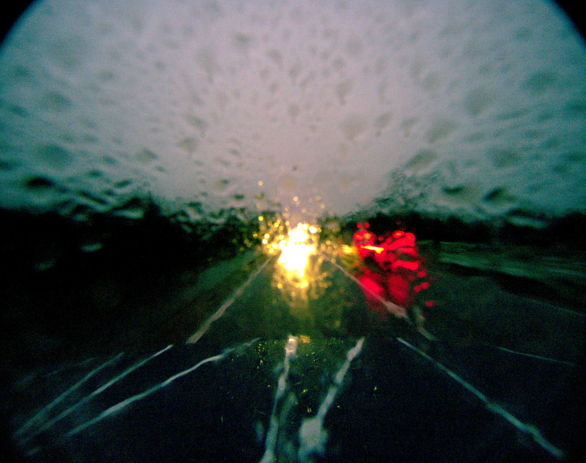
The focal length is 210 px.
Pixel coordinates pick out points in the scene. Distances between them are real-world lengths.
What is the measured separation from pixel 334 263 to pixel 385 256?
12.5ft

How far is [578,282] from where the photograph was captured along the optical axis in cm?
980

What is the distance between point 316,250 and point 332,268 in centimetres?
913

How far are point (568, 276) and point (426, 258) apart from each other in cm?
1145

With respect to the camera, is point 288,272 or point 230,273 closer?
point 288,272

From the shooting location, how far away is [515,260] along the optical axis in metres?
17.7

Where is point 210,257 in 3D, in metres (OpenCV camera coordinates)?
(-5.98, 1.66, 14.65)

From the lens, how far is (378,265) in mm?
7322

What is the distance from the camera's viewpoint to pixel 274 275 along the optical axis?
8.25 metres

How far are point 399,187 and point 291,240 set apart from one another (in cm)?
1659

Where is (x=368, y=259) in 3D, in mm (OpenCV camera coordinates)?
(2975, 1032, 8185)

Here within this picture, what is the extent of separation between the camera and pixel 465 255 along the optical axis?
21092 mm

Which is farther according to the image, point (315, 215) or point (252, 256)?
point (315, 215)

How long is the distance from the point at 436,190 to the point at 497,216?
2774cm

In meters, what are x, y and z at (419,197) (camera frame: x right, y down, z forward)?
(15.39, -4.46, 25.27)

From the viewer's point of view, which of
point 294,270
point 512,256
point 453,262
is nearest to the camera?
point 294,270

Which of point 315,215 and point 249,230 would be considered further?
point 315,215

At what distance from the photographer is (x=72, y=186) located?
622 cm

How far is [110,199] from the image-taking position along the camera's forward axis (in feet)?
24.2

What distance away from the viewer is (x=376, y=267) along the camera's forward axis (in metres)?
7.67

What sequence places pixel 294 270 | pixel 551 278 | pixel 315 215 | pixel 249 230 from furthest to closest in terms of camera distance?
pixel 315 215 → pixel 249 230 → pixel 551 278 → pixel 294 270

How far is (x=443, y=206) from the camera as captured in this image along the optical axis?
24.3 metres

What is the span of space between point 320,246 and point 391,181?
50.6 ft
